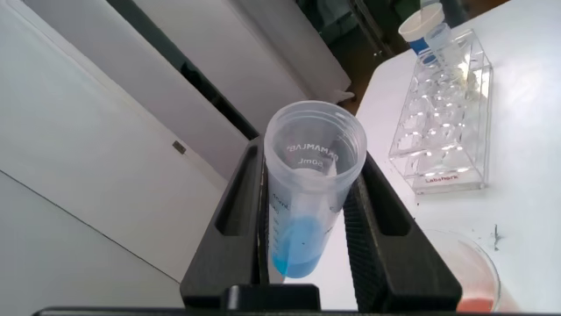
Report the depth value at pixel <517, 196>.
283 mm
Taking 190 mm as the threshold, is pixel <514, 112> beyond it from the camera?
Yes
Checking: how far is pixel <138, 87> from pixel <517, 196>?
1085 mm
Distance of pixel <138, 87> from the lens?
1022 mm
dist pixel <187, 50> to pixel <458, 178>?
1410 mm
